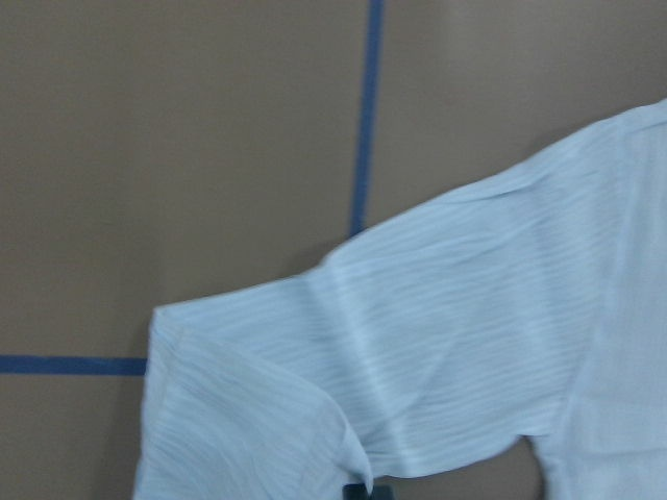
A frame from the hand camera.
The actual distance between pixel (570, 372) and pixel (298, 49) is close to 10.7 inches.
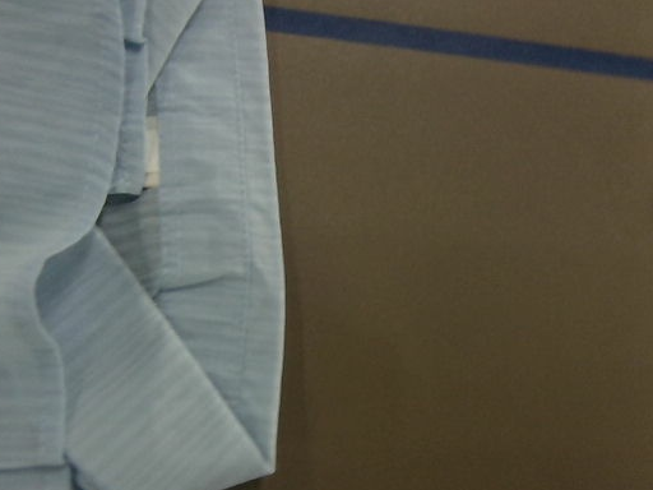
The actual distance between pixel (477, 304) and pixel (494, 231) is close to 1.1 inches.
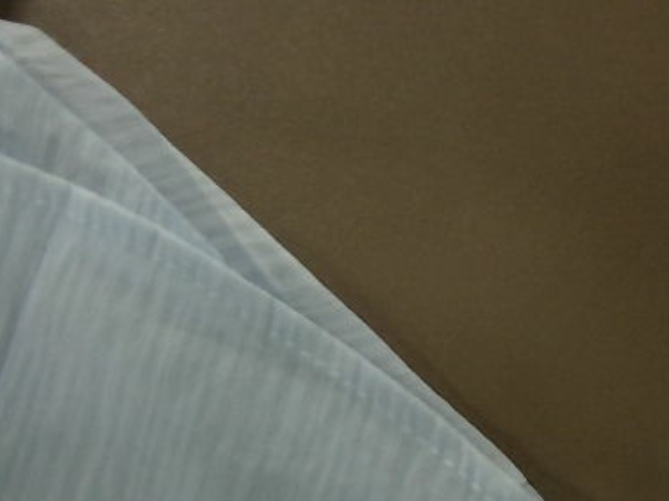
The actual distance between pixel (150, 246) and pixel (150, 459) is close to 1.8 inches.
